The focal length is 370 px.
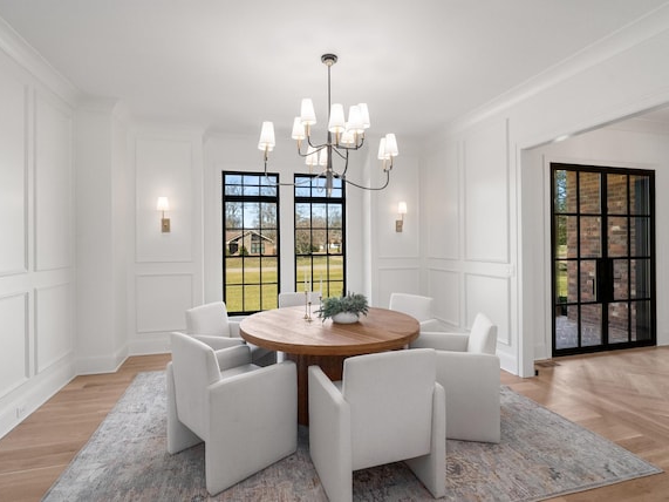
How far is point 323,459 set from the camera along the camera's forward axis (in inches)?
77.6

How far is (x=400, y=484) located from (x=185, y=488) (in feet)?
3.83

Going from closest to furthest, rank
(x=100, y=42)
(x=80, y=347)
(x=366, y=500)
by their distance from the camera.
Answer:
(x=366, y=500)
(x=100, y=42)
(x=80, y=347)

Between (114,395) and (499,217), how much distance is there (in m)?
4.14

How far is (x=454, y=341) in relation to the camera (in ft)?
9.31

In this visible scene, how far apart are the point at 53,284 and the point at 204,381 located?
7.72 ft

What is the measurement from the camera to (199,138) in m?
4.65

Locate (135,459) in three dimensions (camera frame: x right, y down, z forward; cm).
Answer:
(-123, 129, 229)

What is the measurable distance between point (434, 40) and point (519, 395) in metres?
2.99

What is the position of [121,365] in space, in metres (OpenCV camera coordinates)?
(-2.35, 1.26, 4.07)

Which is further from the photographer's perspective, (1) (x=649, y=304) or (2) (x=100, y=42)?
(1) (x=649, y=304)

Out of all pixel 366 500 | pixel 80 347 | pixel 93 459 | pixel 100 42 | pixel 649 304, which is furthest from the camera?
pixel 649 304

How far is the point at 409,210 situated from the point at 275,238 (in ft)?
6.47

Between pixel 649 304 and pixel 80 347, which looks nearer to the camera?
pixel 80 347

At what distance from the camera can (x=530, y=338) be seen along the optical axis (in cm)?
374

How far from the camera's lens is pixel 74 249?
377 centimetres

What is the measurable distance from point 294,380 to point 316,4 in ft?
7.56

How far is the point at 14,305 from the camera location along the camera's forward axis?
109 inches

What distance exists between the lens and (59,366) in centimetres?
345

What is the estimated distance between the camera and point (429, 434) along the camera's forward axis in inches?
76.7

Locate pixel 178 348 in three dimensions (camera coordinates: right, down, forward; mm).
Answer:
(-892, 560, 2120)

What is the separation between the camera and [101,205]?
3840 millimetres
